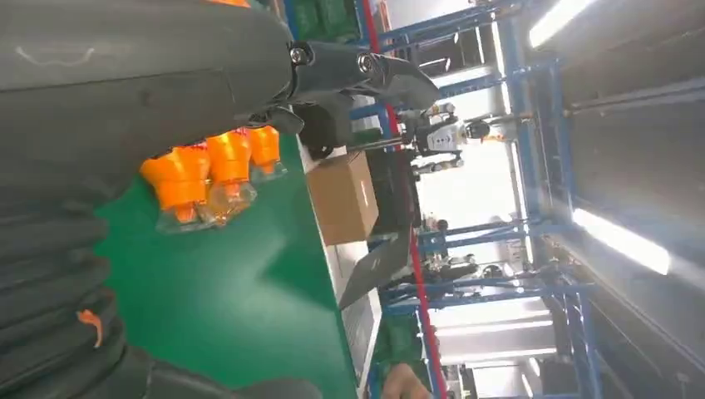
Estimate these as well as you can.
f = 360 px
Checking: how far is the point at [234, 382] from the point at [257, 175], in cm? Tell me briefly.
Estimated: 31.5 cm.
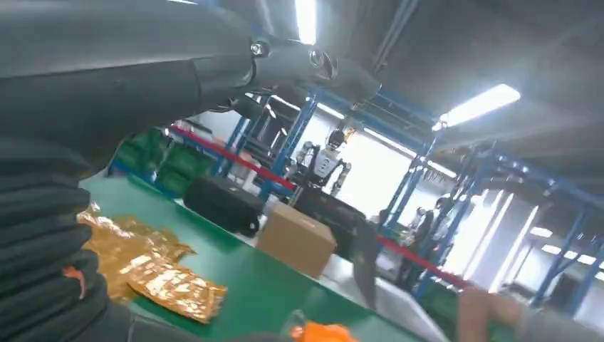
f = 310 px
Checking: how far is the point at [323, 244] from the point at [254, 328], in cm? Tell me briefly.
Estimated: 41.7 cm.
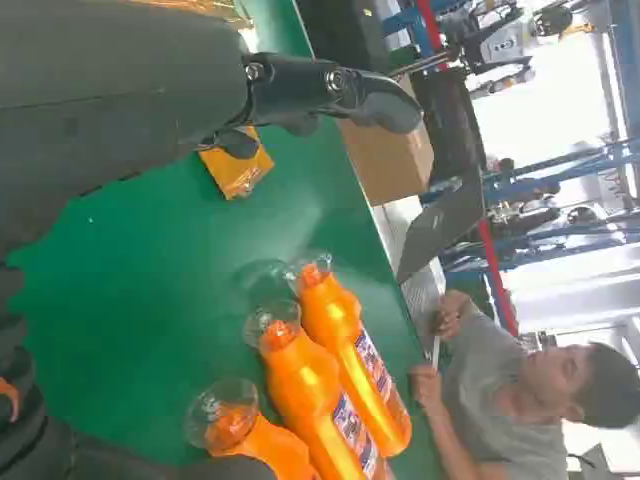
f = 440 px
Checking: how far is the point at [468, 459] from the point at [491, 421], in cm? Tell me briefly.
Estimated: 9.8 cm.
